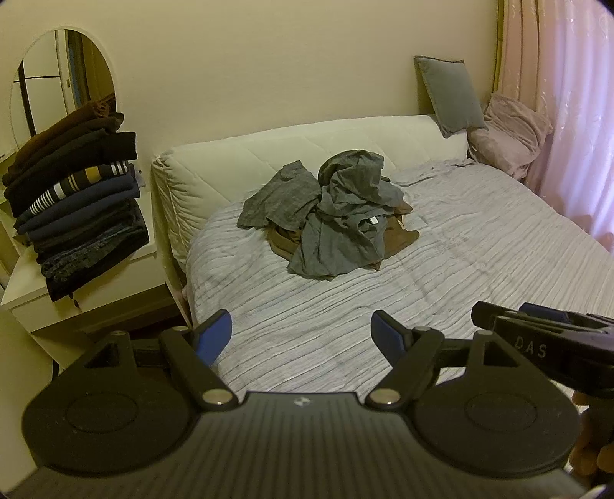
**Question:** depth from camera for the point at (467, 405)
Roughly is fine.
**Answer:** The point at (467, 405) sits about 2 inches away.

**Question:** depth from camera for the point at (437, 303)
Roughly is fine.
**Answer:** The point at (437, 303) sits about 24 inches away.

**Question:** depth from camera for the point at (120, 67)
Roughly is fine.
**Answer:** The point at (120, 67) sits about 26 inches away.

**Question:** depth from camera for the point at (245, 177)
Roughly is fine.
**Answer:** The point at (245, 177) sits about 36 inches away.

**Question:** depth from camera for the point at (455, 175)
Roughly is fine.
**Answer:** The point at (455, 175) sits about 44 inches away.

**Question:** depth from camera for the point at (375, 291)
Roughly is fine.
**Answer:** The point at (375, 291) sits about 25 inches away.

